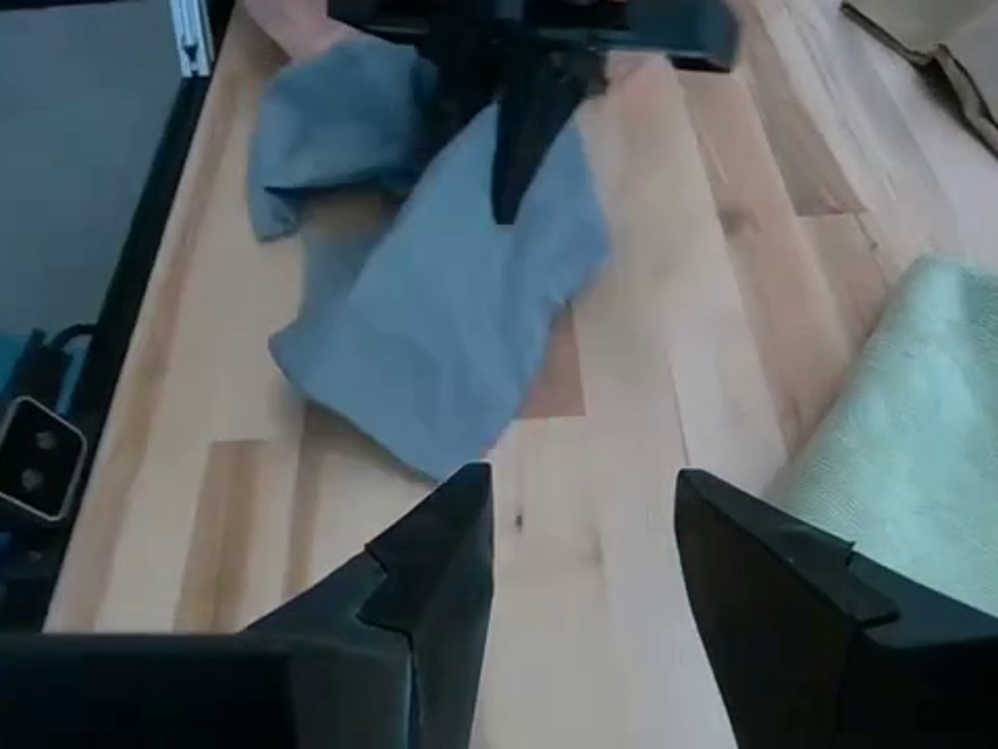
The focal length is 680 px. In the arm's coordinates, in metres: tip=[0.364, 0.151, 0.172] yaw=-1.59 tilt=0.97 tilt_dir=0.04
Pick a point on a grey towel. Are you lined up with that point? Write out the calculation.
Grey towel: pixel (410, 350)
Spot straight below the gripper: (589, 693)
Error right in the image ≈ -0.069 m
Error up in the image ≈ 0.129 m
Image right, in the arm's axes = (cos(yaw), sin(yaw)) = (cos(-1.59), sin(-1.59)) = (-0.019, -1.000)
Image up, in the arm's axes = (-sin(yaw), cos(yaw)) = (1.000, -0.019)
Move = error right × image right + error up × image up = -0.069 × (-0.019, -1.000) + 0.129 × (1.000, -0.019) = (0.130, 0.067) m
Goal = tip + move = (0.364, 0.151) + (0.130, 0.067) = (0.494, 0.218) m
Distance to move = √(0.130² + 0.067²) = 0.146 m
Lined up (within 0.02 m)? 0.146 ≥ 0.02, so no
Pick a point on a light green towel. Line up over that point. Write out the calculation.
Light green towel: pixel (986, 465)
Spot straight below the gripper: (589, 693)
Error right in the image ≈ 0.158 m
Error up in the image ≈ 0.074 m
Image right, in the arm's axes = (cos(yaw), sin(yaw)) = (cos(-1.59), sin(-1.59)) = (-0.019, -1.000)
Image up, in the arm's axes = (-sin(yaw), cos(yaw)) = (1.000, -0.019)
Move = error right × image right + error up × image up = 0.158 × (-0.019, -1.000) + 0.074 × (1.000, -0.019) = (0.071, -0.159) m
Goal = tip + move = (0.364, 0.151) + (0.071, -0.159) = (0.435, -0.008) m
Distance to move = √(0.071² + (-0.159)²) = 0.174 m
Lined up before moving (within 0.02 m)? 0.174 ≥ 0.02, so no
